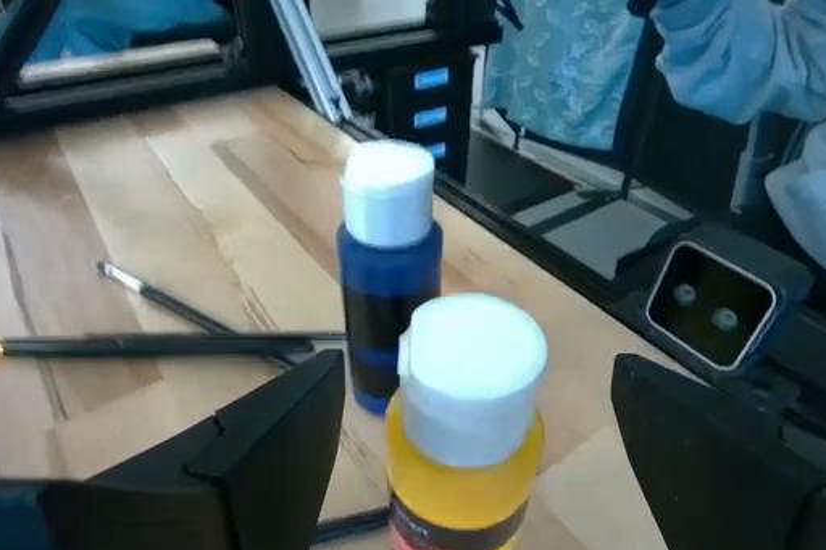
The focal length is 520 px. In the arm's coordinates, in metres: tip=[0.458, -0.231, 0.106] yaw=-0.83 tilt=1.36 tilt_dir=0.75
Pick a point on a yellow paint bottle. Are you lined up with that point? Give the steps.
Yellow paint bottle: pixel (462, 434)
Spot straight below the gripper: (484, 385)
Error right in the picture: about -0.006 m
Error up in the picture: about -0.018 m
Picture right, in the arm's axes = (cos(yaw), sin(yaw)) = (cos(-0.83), sin(-0.83)) = (0.675, -0.738)
Picture up, in the arm's axes = (-sin(yaw), cos(yaw)) = (0.738, 0.675)
Move = error right * picture right + error up * picture up = -0.006 * (0.675, -0.738) + (-0.018) * (0.738, 0.675) = (-0.017, -0.008) m
Target = tip + move = (0.458, -0.231) + (-0.017, -0.008) = (0.441, -0.239) m
Length of the move = sqrt((-0.017)^2 + (-0.008)^2) = 0.019 m
Lined up (within 0.02 m)? 0.019 < 0.02, so yes
